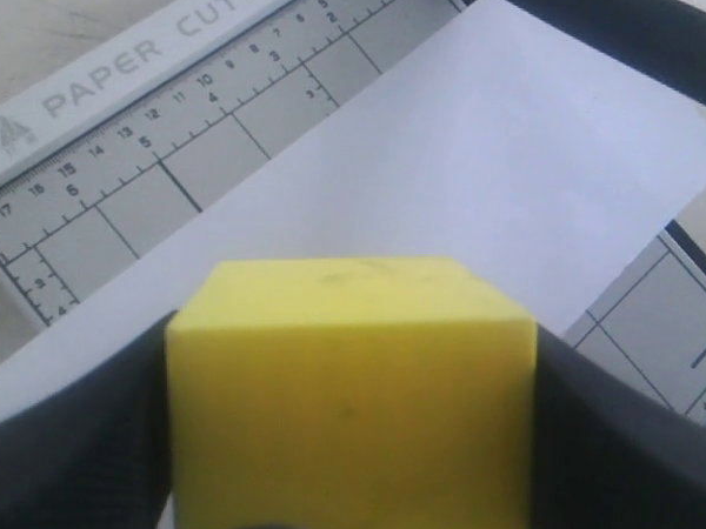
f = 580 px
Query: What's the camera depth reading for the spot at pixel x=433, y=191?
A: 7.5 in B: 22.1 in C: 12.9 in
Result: A: 7.5 in
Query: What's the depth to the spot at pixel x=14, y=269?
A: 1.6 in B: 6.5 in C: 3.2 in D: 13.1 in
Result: B: 6.5 in
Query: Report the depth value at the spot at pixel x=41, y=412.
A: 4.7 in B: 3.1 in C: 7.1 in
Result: B: 3.1 in
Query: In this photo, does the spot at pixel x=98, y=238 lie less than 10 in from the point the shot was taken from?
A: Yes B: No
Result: A: Yes
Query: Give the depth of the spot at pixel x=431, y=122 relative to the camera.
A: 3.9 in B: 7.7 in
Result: B: 7.7 in
